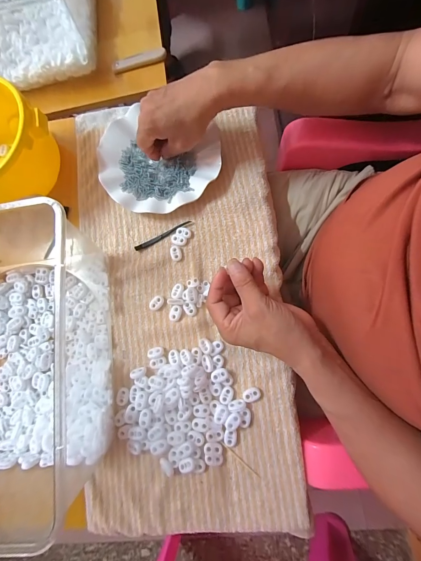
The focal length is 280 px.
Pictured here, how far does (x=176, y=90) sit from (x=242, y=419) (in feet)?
1.342

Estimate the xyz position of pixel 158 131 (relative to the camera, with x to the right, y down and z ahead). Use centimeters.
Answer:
(-6.6, -19.0, 34.3)

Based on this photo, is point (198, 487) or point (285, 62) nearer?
point (285, 62)

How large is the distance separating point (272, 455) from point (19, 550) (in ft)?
0.829

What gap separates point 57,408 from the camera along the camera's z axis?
37.2 cm

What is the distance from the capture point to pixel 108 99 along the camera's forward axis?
1.565 feet

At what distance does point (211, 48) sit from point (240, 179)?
3.461 ft

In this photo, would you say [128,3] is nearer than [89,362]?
No

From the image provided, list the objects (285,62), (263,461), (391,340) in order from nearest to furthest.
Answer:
(391,340), (285,62), (263,461)

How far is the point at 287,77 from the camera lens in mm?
313

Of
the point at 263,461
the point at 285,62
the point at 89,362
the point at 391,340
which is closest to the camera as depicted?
the point at 391,340

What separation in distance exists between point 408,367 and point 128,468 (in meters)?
0.350

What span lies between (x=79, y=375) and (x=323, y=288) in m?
0.333

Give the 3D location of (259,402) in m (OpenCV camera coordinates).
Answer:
(0.061, 0.151, 0.357)

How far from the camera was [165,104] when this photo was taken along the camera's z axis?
327 millimetres

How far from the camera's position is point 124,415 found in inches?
14.62

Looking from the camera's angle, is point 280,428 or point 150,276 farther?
point 150,276

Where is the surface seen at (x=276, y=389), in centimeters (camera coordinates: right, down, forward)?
(8.4, 13.5, 35.8)

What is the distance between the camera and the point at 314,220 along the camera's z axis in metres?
0.429

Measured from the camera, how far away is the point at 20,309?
1.357 ft

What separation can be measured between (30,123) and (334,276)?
423 mm

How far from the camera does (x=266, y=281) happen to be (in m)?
0.375

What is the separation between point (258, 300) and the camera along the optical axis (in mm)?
288
